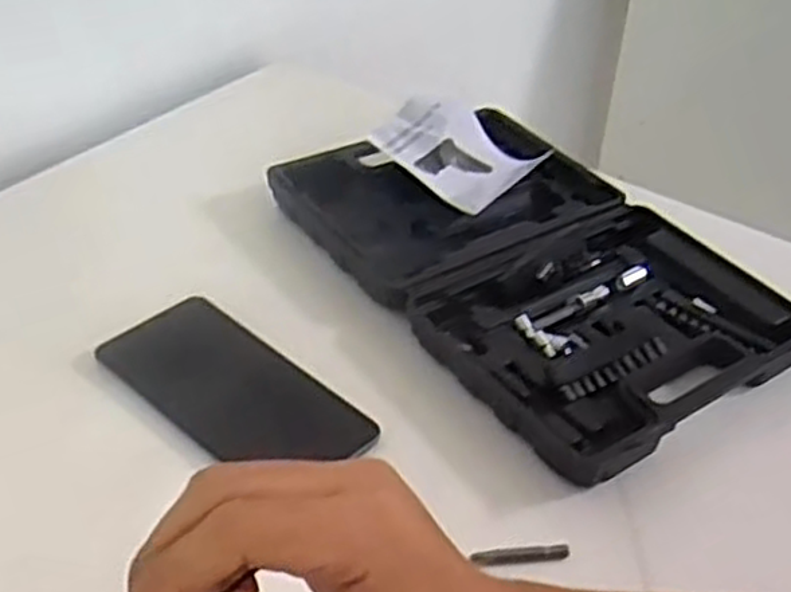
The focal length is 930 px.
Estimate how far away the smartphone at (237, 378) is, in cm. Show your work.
Edges: (95, 350), (379, 434)
True size parallel to the image plane ≈ 17.0 cm
Apparent size = √((379 - 95)² + (434 - 350)²) = 296 px
Depth = focal length · true size / apparent size = 930 · 17.0 / 296 = 53.4 cm
